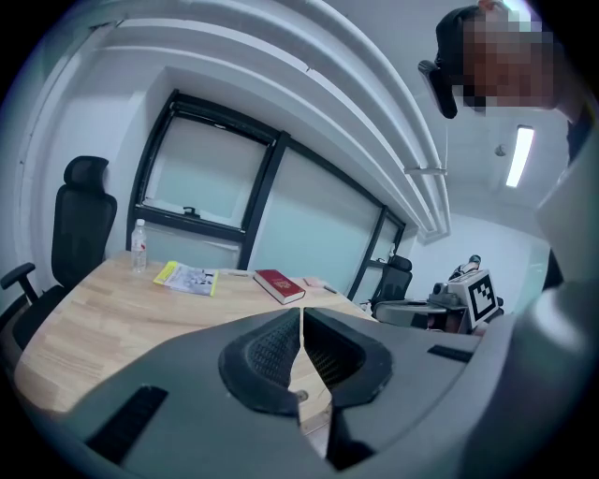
Of the two, the red book seen at 278,286 and the point at 276,210, which one is farther back? Return JSON. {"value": "point at 276,210"}
How far is the yellow booklet seen at 186,276 from me, looking through this camera (metres)? Return JSON. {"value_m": 0.54}
Please give distance of the yellow booklet seen at 186,276 from the red book seen at 278,286. (Unit: metres) Return JSON. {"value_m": 0.46}
Looking at this photo, what's the depth of the point at 356,210 (metres)? Return JSON. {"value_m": 1.76}
Estimate how far the point at 276,210 lies from the point at 263,228 in the physical scene. (Unit: metres) Return JSON. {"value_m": 0.21}
Is the point at 263,228 out past 0.9 m from the camera? Return JSON. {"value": true}
The point at 208,200 or the point at 412,202, farther from camera? Return JSON. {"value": "point at 412,202"}
